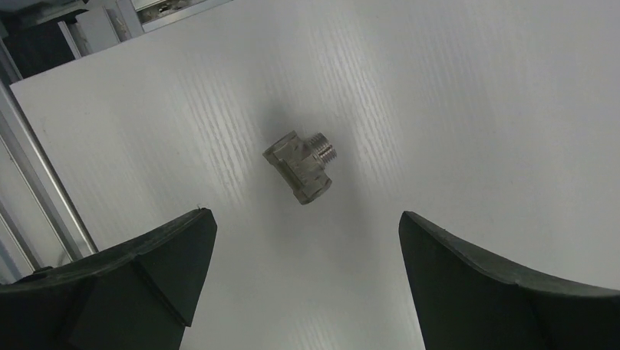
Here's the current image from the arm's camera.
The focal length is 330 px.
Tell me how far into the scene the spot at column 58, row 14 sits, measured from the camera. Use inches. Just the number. 9.2
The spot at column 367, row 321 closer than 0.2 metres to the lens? no
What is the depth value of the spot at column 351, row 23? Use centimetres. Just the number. 21.8
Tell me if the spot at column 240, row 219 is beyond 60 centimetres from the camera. no
